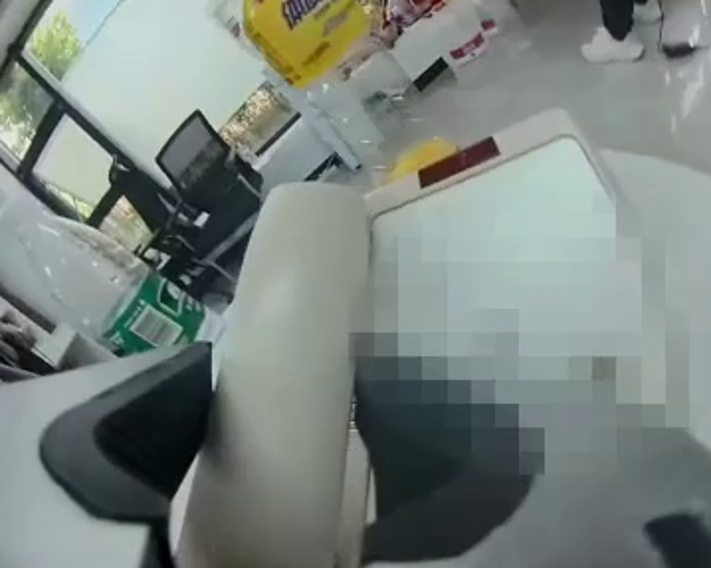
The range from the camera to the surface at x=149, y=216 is 1.7 m.
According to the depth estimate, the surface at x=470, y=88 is 1.5 m from the camera.
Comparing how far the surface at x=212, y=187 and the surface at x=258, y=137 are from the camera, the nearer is the surface at x=212, y=187.
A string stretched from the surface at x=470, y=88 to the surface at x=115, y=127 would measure 2.6 m.
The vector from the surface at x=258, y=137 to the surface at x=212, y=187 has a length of 0.7 m.
